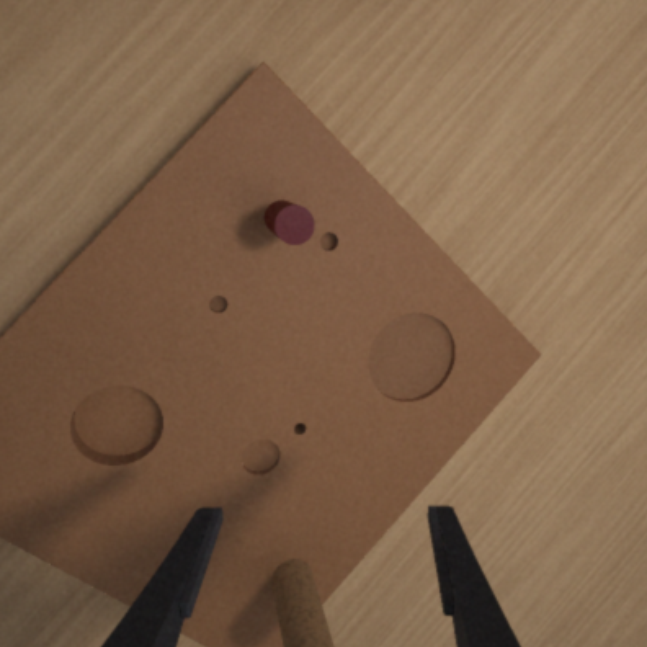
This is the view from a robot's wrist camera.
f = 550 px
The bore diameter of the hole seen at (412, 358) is 4 centimetres.
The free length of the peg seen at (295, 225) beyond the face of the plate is 3 centimetres.
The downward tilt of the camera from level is 70°.
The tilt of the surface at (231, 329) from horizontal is 0°.
